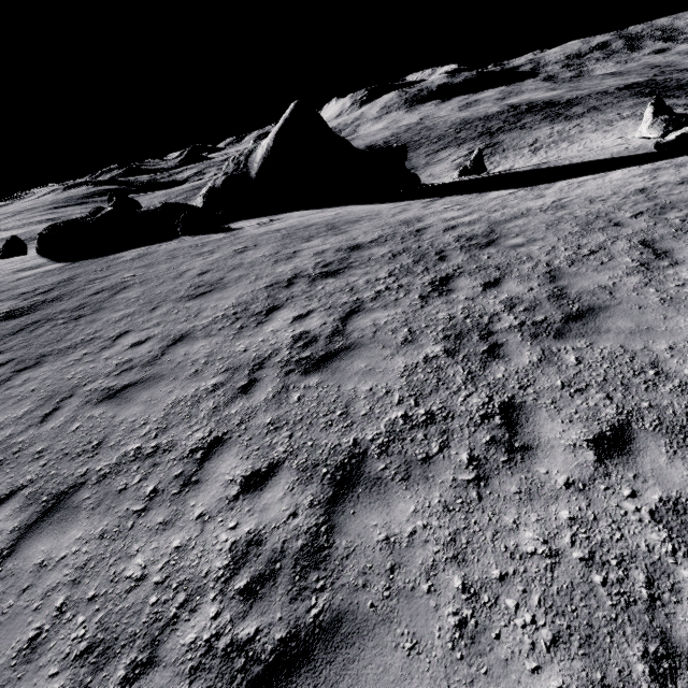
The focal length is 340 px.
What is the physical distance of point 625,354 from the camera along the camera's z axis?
15.6 feet

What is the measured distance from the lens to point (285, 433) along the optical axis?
16.2 feet

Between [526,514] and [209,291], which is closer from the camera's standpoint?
[526,514]

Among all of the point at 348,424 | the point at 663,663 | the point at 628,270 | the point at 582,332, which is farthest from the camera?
the point at 628,270

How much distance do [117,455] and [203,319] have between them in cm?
410

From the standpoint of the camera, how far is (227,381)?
6.29 m

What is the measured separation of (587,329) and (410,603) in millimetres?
4684

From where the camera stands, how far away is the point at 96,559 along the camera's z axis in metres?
3.97

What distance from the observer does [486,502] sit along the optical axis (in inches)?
139

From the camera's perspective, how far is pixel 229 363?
6.75 metres

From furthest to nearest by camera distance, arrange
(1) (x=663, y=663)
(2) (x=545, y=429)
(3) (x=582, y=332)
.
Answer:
(3) (x=582, y=332)
(2) (x=545, y=429)
(1) (x=663, y=663)

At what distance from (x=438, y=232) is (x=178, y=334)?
7.87 metres

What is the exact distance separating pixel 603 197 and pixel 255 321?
34.3 feet

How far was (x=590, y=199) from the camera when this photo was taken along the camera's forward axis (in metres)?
10.1

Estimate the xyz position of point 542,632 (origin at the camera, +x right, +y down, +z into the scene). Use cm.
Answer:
(152, 222, 264)

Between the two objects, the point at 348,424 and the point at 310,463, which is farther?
the point at 348,424

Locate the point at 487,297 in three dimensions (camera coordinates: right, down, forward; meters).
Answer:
(2.82, -0.92, 6.75)

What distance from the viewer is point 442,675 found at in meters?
2.57

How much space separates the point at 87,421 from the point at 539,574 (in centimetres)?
710

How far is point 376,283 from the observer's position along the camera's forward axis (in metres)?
8.41

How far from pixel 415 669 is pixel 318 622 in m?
0.86

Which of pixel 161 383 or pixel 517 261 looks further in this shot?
pixel 517 261

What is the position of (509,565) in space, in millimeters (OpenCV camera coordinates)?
(1462, 1966, 3047)
